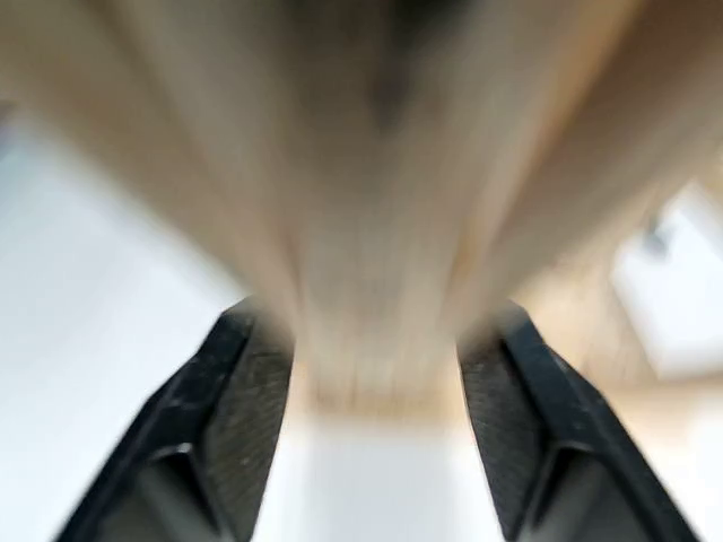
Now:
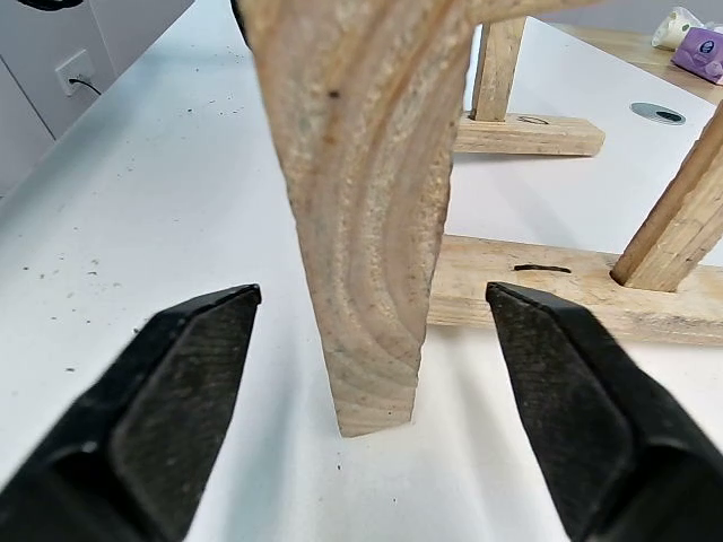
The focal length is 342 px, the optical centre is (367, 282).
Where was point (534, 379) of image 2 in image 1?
on the gripper
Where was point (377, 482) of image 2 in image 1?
out of view
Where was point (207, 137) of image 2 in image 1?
[98, 187]
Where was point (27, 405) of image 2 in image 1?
out of view
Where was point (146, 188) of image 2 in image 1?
[0, 272]
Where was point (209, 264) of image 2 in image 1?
[19, 412]
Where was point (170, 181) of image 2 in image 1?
[28, 263]
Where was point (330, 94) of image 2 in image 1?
moved
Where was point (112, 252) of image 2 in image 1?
out of view
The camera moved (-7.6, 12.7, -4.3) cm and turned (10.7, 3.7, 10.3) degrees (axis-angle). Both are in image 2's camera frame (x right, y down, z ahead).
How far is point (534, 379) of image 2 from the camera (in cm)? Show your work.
Match in image 1: it moves with the camera, so can't triangulate
Depth by eye: about 7.5 cm
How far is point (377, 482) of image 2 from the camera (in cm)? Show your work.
Match in image 1: out of view, so can't triangulate
Depth by eye: about 11.4 cm
